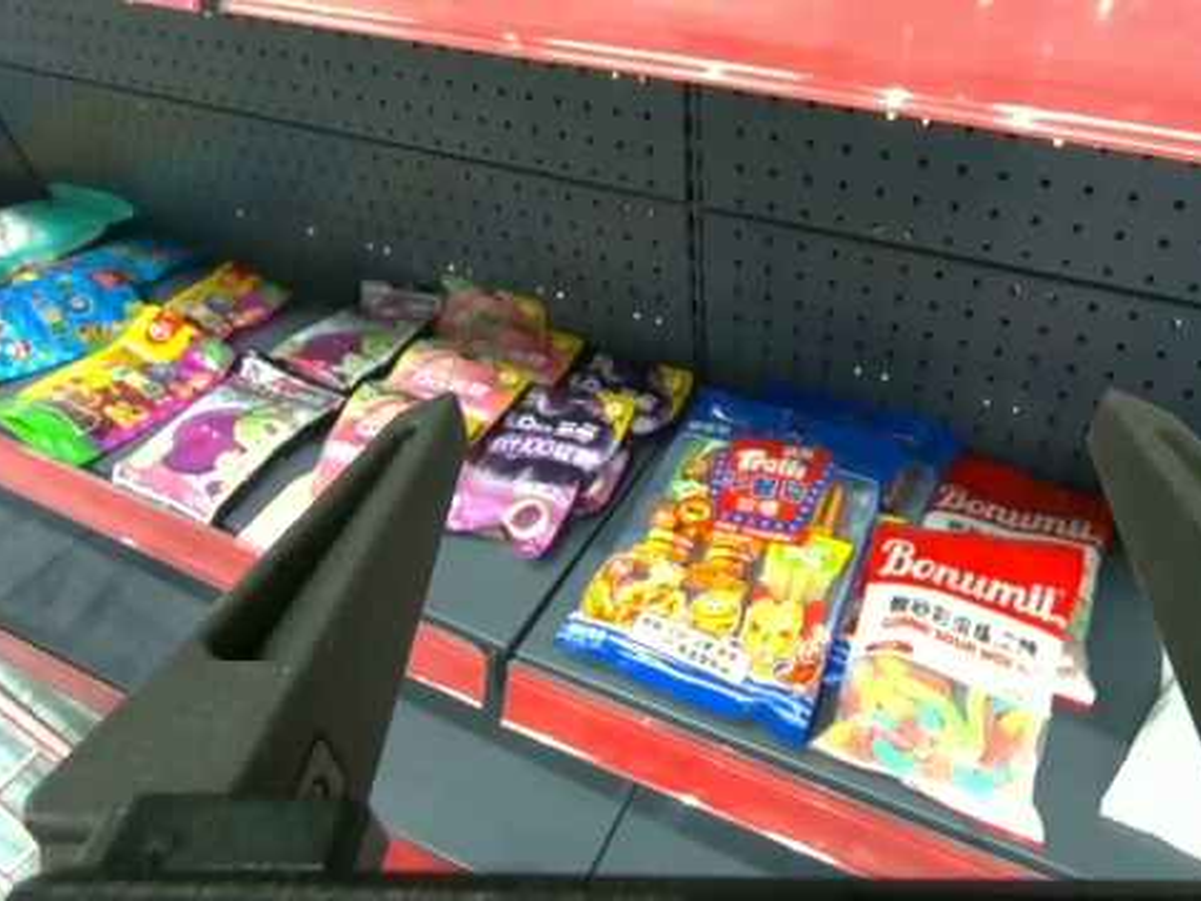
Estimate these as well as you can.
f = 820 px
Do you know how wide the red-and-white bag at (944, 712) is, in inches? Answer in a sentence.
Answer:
The width of the red-and-white bag at (944, 712) is 4.5 inches.
